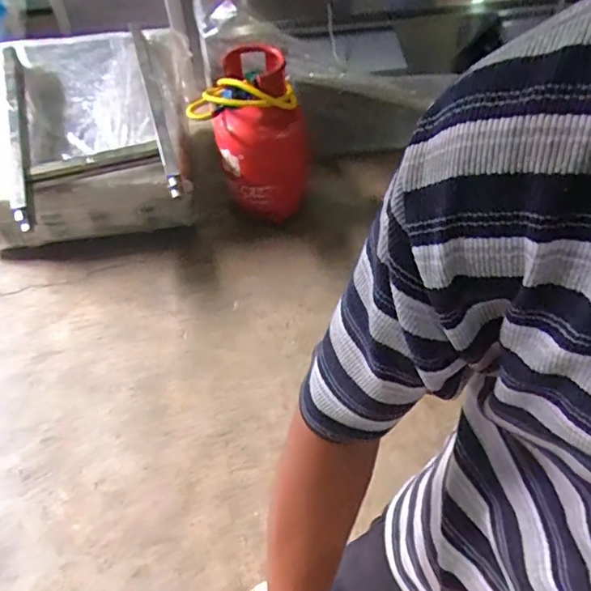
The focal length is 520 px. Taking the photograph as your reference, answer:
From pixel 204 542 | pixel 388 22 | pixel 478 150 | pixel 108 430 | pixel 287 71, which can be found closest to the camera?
pixel 478 150

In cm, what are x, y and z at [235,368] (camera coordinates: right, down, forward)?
(-19.3, 23.4, 165.6)

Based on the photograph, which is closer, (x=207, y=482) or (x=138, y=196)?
(x=207, y=482)

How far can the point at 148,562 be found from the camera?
1329 millimetres

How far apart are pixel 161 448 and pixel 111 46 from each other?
1.393 meters

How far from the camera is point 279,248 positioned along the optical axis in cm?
199.2

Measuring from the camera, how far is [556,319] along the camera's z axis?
24.3 cm

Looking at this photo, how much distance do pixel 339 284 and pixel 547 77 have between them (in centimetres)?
161.7

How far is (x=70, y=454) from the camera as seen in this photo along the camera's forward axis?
1512mm

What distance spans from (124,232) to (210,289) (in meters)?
0.392

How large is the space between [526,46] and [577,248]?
0.091 metres

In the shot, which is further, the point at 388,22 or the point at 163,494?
the point at 388,22

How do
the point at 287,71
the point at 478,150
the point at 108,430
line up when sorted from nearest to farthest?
1. the point at 478,150
2. the point at 108,430
3. the point at 287,71

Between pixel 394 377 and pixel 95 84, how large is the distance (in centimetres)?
200.0

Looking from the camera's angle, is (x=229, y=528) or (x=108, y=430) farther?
(x=108, y=430)

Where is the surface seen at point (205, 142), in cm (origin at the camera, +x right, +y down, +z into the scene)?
(-35.2, -59.5, 202.0)

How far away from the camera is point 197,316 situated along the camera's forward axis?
5.934 feet

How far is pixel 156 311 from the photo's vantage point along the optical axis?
181.3 centimetres

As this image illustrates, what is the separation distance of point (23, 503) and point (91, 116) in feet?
4.549

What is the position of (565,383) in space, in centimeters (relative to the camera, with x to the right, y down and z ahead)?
(13.3, 4.3, 25.5)

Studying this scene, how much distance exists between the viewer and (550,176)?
0.700ft

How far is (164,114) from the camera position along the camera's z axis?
5.688 feet

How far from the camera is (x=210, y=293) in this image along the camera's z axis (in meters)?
1.875
